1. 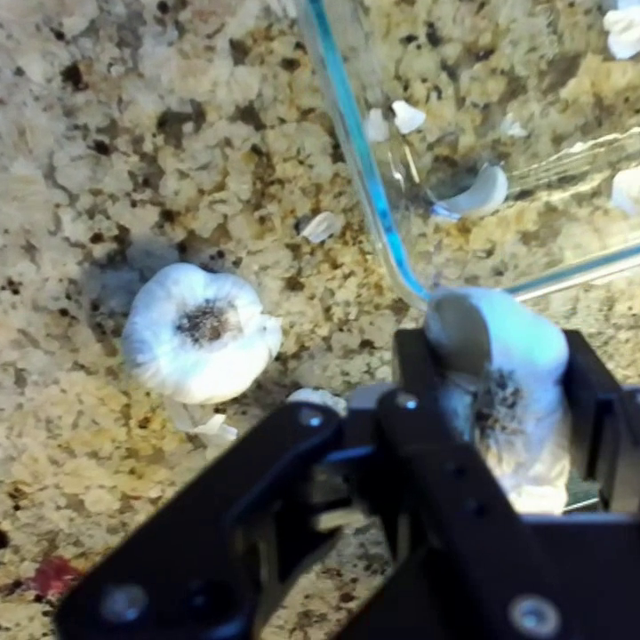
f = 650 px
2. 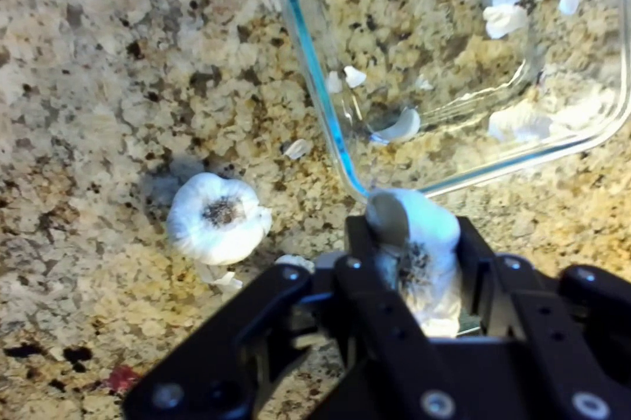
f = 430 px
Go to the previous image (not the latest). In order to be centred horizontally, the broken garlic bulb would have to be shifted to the right.
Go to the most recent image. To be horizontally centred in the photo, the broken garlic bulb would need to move right.
